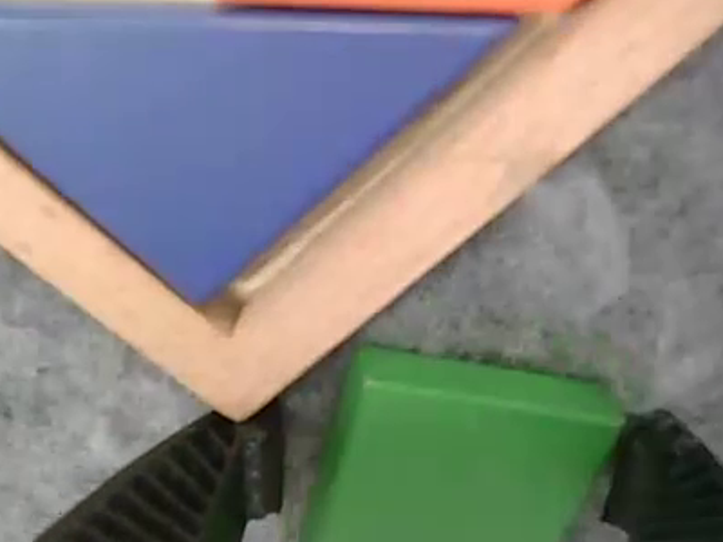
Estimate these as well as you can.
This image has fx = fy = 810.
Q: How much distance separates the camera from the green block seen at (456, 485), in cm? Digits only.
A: 10.9
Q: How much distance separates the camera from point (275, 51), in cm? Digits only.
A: 8.5
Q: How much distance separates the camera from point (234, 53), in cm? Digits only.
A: 8.6
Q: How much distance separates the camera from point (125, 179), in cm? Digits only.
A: 9.2
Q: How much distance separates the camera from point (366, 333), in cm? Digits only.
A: 10.8
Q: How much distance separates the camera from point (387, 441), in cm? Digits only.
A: 10.5
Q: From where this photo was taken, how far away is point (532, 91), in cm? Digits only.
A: 8.6
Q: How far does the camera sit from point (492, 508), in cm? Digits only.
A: 11.1
